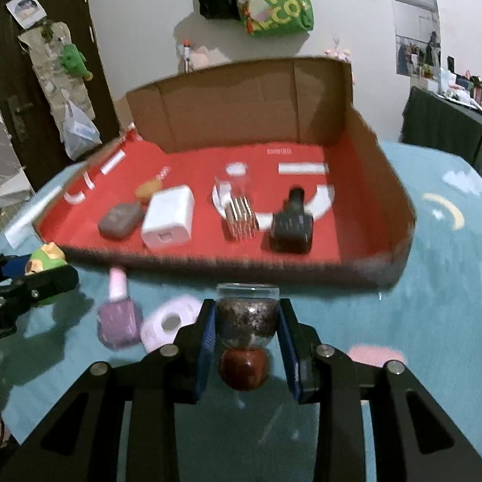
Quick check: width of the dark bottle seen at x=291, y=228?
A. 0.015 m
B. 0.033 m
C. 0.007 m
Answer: B
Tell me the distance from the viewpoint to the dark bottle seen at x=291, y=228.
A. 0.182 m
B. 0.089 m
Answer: A
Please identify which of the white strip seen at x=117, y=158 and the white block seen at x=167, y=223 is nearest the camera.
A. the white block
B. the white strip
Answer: A
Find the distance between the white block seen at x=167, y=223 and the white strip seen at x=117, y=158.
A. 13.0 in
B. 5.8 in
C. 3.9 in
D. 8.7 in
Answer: D
